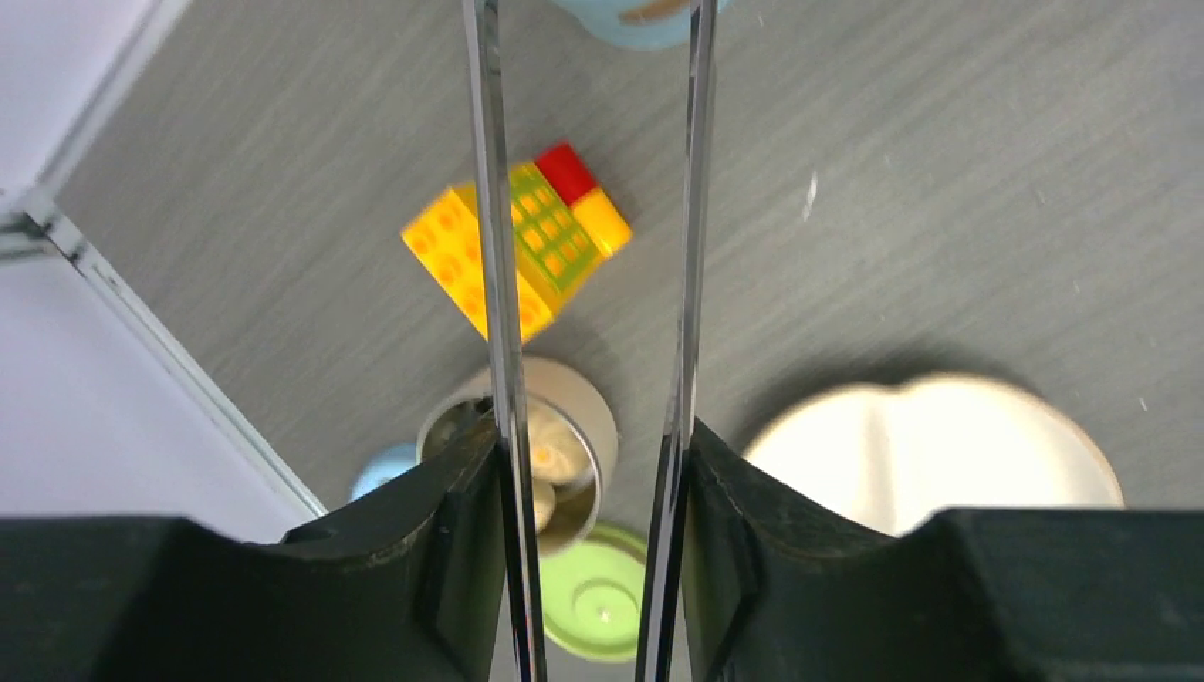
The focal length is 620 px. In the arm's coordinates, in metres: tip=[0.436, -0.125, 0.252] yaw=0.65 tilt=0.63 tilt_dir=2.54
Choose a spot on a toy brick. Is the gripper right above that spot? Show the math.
Toy brick: pixel (449, 256)
Spot straight below the gripper: (682, 270)
Offset right in the picture ≈ -0.081 m
Offset up in the picture ≈ 0.024 m
Picture right, in the arm's axes = (cos(yaw), sin(yaw)) = (cos(0.65), sin(0.65)) = (0.796, 0.605)
Picture up, in the arm's axes = (-sin(yaw), cos(yaw)) = (-0.605, 0.796)
Move = offset right × picture right + offset up × picture up = -0.081 × (0.796, 0.605) + 0.024 × (-0.605, 0.796) = (-0.079, -0.030) m
Goal = tip + move = (0.436, -0.125) + (-0.079, -0.030) = (0.357, -0.155) m
Length of the move = √((-0.079)² + (-0.030)²) = 0.085 m
Lined up (within 0.02 m)? 0.085 ≥ 0.02, so no
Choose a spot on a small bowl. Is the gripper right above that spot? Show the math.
Small bowl: pixel (595, 419)
Spot straight below the gripper: (682, 270)
Offset right in the picture ≈ -0.046 m
Offset up in the picture ≈ -0.087 m
Picture right, in the arm's axes = (cos(yaw), sin(yaw)) = (cos(0.65), sin(0.65)) = (0.796, 0.605)
Picture up, in the arm's axes = (-sin(yaw), cos(yaw)) = (-0.605, 0.796)
Move = offset right × picture right + offset up × picture up = -0.046 × (0.796, 0.605) + (-0.087) × (-0.605, 0.796) = (0.016, -0.097) m
Goal = tip + move = (0.436, -0.125) + (0.016, -0.097) = (0.452, -0.222) m
Length of the move = √(0.016² + (-0.097)²) = 0.098 m
Lined up (within 0.02 m)? 0.098 ≥ 0.02, so no
